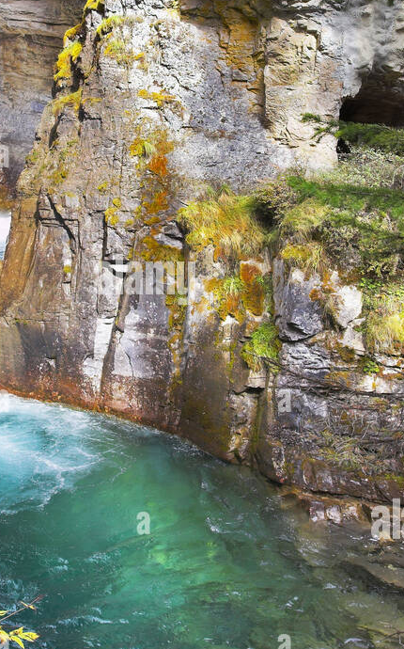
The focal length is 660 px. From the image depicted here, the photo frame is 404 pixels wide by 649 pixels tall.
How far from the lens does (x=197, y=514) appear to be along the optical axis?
7.22 meters

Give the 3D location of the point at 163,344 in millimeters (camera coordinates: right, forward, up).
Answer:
(-551, 9230, -282)

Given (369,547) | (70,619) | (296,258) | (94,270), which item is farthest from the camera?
(94,270)

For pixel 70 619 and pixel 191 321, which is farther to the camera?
pixel 191 321

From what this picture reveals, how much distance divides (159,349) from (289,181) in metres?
4.21

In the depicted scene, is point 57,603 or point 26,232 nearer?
point 57,603

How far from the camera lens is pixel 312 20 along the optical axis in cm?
1045

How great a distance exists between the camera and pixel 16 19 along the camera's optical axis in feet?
50.8

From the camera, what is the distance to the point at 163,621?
537 cm

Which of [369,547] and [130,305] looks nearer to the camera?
[369,547]

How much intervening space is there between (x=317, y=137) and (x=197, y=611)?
7379 mm

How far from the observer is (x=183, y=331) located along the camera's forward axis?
911cm

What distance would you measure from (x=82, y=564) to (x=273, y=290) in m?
4.32

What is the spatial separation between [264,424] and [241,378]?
2.33 feet

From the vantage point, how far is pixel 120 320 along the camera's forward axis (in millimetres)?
9594

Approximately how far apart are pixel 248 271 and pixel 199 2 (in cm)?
476

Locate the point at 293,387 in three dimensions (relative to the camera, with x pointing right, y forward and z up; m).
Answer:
(1.07, 7.92, -0.75)

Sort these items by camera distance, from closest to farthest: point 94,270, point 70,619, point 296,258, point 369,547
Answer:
point 70,619 → point 369,547 → point 296,258 → point 94,270

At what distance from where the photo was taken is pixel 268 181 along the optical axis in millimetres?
10243

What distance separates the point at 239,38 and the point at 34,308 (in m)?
5.47

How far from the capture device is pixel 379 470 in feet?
23.9

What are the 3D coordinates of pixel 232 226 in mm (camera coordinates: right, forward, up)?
(414, 9384, 1395)

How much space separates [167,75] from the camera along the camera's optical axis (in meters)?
10.4
